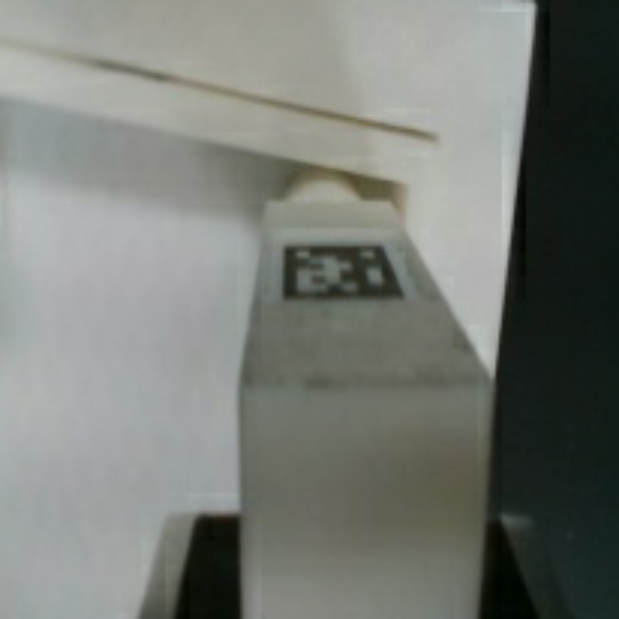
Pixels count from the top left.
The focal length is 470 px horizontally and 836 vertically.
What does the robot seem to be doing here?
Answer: Possibly fitting a pale part into a panel
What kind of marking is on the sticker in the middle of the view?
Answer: A blocky black-and-white square-coded tag
nearer the camera? the spot @ (359,416) or the spot at pixel (61,584)
Answer: spot @ (359,416)
Estimate how far from the lens the spot at pixel (16,82) is. Answer in metres. No need to be exact. Just the number.
Answer: 0.12
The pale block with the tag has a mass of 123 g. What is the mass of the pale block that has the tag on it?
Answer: The pale block has a mass of 123 g.
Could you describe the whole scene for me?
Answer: A pale, block-shaped piece with a tag on its top extends from the bottom of the view toward a white surface. Its narrower rounded end is near a raised edge on that surface, and a dark area fills the right side. The picture is slightly blurry.
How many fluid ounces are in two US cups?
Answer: 16 fluid ounces
